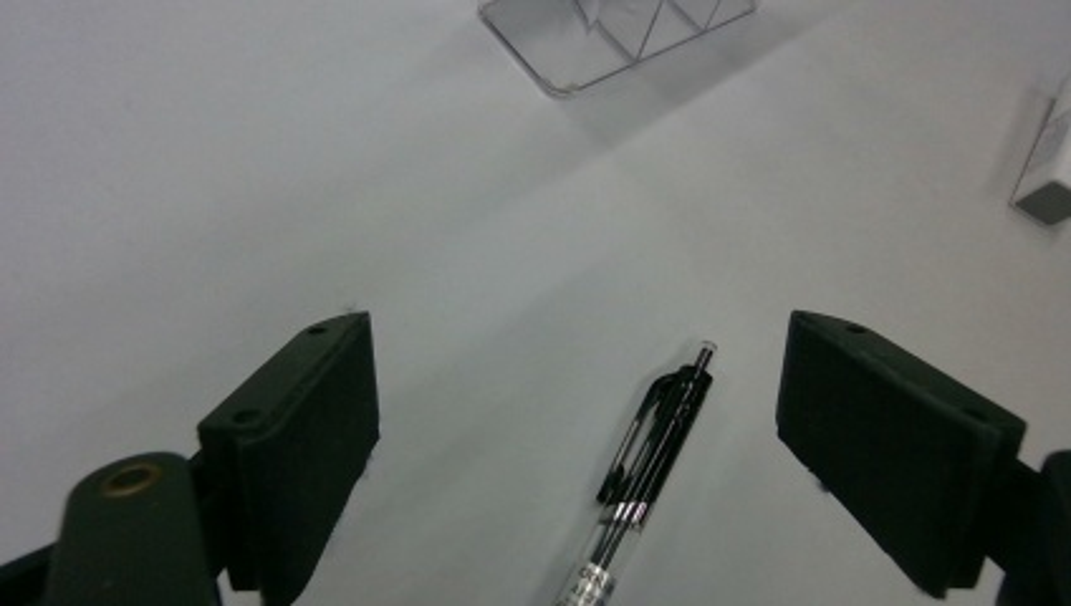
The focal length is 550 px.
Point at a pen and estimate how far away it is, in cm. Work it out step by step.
Pixel: (642, 475)
Opposite edges: (612, 464), (660, 487)
Size in pixels = sqrt((660 - 612)^2 + (487 - 464)^2) = 53 px
Physical size ≈ 1.5 cm
Distance = focal length * physical size / size in pixels = 550 * 1.5 / 53 = 15.6 cm
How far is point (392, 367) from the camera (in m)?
0.162
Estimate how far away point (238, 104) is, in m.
0.192
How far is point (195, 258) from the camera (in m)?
0.166
